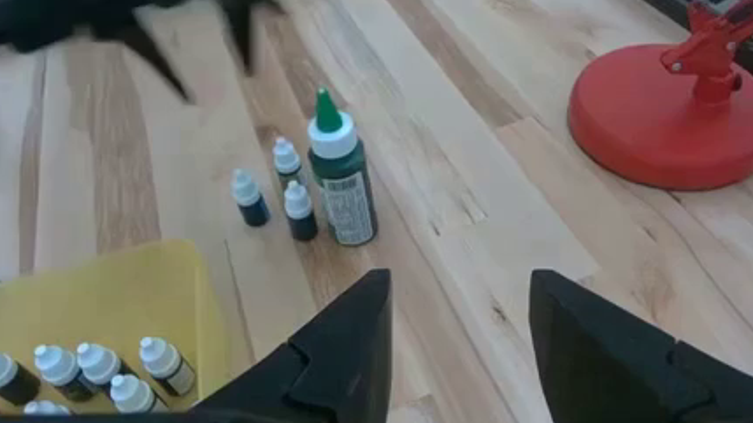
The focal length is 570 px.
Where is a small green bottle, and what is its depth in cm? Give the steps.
Position in the image: (337, 153)
Edges: (313, 172), (365, 163)
Apparent size = sqrt((365 - 313)^2 + (172 - 163)^2) = 53 px
Physical size: about 3.2 cm
Distance from the camera = focal length * physical size / apparent size = 570 * 3.2 / 53 = 34.4 cm
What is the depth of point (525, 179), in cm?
42.2
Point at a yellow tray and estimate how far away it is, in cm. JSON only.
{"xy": [137, 293], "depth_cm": 33.1}
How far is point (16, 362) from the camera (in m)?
0.323
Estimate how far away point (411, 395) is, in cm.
32.0
